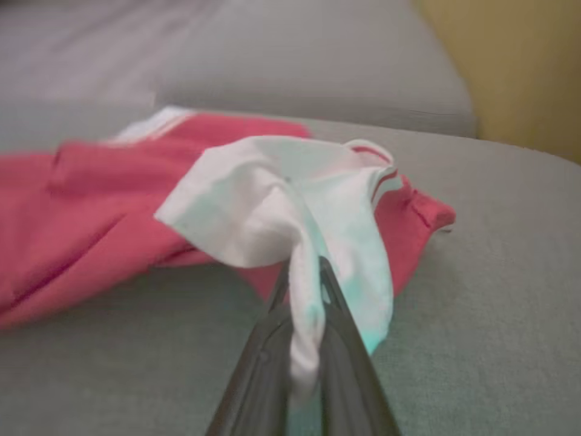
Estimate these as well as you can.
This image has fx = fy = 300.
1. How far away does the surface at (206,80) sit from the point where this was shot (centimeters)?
48.7 cm
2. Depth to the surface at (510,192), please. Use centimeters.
27.4 cm
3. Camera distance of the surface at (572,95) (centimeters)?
38.9 cm
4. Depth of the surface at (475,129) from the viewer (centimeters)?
51.1 cm
